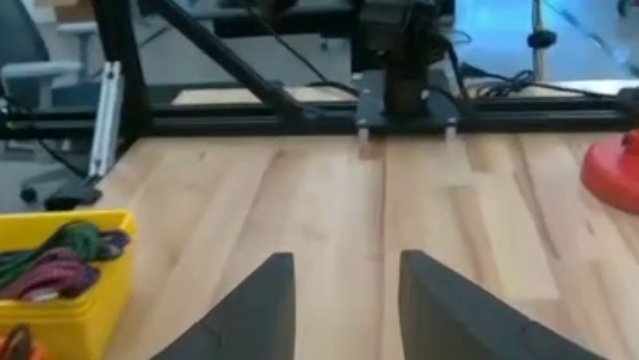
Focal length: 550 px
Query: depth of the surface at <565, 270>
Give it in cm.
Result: 45.4cm.
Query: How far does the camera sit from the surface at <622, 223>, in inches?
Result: 19.9in.
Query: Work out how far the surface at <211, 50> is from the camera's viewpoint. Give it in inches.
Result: 27.0in.
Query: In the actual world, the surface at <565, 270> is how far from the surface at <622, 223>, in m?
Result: 0.098m.
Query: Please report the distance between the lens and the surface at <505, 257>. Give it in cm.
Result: 47.4cm.
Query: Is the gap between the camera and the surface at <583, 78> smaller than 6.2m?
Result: Yes.
